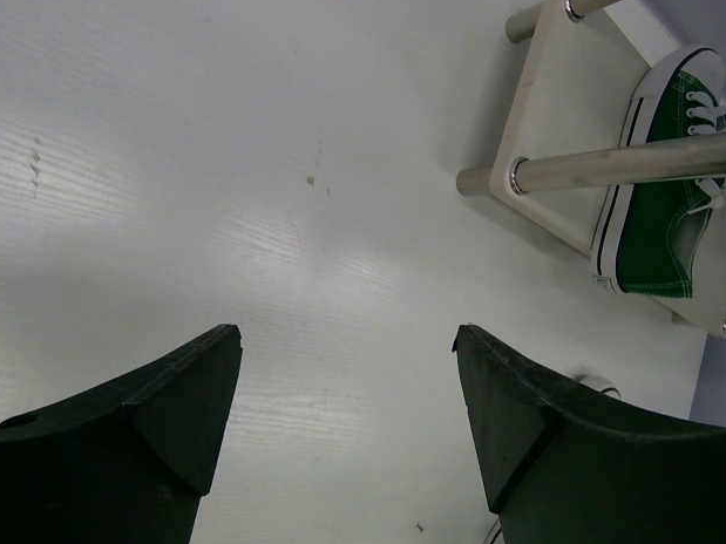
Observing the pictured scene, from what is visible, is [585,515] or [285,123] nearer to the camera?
[585,515]

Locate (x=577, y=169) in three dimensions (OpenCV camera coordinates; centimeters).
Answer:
(14.9, -7.1, 31.8)

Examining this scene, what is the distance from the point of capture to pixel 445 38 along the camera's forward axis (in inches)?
15.65

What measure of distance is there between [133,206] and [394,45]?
23.7 cm

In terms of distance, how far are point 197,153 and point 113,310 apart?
11.2cm

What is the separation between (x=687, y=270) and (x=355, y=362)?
0.295 meters

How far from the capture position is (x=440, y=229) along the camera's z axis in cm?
41.3

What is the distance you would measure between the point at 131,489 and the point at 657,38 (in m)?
0.724

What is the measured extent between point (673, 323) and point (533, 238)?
0.351 m

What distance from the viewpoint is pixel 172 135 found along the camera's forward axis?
290 mm

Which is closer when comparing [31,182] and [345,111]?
[31,182]

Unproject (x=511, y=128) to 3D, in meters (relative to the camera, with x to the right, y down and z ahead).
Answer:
(0.120, -0.115, 0.369)

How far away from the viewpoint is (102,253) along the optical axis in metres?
0.274

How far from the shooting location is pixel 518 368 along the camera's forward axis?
10.0 cm

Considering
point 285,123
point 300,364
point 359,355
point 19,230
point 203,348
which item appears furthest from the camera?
point 359,355

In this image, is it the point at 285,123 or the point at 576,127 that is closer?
the point at 285,123

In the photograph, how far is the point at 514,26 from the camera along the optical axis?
430mm

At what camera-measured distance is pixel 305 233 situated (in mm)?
343

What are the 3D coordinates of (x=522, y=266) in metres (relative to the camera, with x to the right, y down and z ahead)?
(0.166, -0.005, 0.475)

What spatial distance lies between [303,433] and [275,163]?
0.205 meters

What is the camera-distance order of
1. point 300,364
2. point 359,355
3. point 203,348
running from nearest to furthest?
point 203,348 → point 300,364 → point 359,355

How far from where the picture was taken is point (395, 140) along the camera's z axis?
0.380 meters

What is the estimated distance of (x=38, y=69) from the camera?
0.824 feet
